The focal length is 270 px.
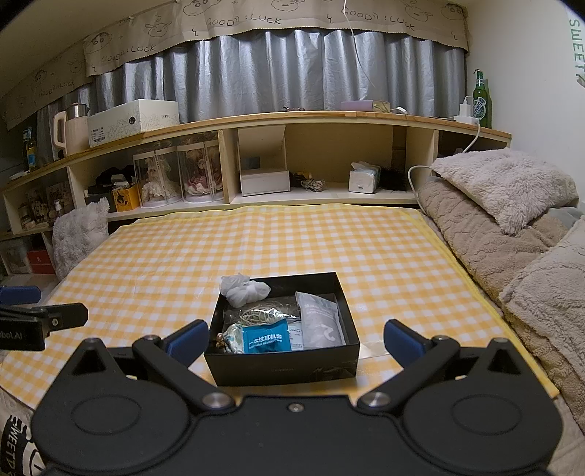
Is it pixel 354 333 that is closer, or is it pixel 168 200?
pixel 354 333

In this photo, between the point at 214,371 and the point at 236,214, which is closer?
the point at 214,371

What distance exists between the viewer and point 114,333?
0.41 meters

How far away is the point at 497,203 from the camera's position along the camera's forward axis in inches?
20.15

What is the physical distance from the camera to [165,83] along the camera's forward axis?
935mm

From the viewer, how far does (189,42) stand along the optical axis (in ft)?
2.69

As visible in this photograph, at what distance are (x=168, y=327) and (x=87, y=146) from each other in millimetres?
912

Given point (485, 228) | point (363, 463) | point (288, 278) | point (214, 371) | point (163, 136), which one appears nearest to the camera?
point (363, 463)

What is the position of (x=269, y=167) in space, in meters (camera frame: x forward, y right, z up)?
(1.015, -0.115, 0.337)

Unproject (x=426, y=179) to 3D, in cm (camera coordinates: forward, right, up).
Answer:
(83.2, 43.3, 25.4)

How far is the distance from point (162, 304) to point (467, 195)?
0.80 meters

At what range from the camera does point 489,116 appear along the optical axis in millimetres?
804

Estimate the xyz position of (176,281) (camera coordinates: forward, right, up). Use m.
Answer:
(0.552, -0.269, -0.058)

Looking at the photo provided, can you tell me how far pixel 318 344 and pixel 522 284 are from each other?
15.16 inches

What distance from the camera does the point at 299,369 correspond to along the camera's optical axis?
323 millimetres

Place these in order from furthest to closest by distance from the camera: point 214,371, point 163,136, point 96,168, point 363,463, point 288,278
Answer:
point 96,168
point 163,136
point 288,278
point 214,371
point 363,463

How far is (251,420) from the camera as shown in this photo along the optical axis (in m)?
0.05

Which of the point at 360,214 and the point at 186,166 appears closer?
the point at 360,214

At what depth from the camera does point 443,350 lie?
7.7 centimetres

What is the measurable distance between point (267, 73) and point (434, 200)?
818 mm

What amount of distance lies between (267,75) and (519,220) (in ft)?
3.37

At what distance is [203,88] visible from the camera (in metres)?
0.92

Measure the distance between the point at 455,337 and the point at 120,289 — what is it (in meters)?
0.68
